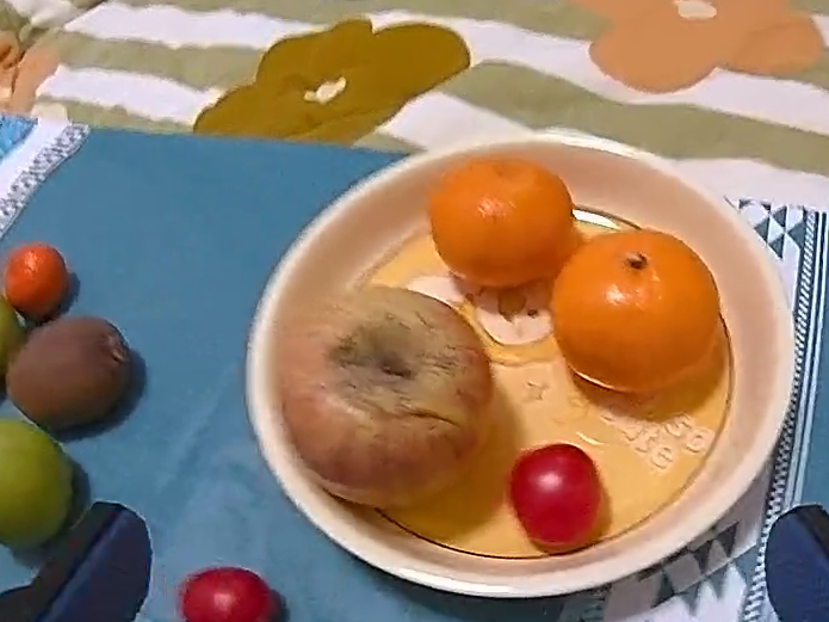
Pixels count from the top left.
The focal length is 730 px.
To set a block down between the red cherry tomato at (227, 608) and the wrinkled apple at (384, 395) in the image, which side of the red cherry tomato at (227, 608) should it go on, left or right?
right

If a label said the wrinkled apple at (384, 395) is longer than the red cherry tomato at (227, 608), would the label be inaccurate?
no

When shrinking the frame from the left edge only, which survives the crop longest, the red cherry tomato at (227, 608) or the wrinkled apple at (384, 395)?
the wrinkled apple

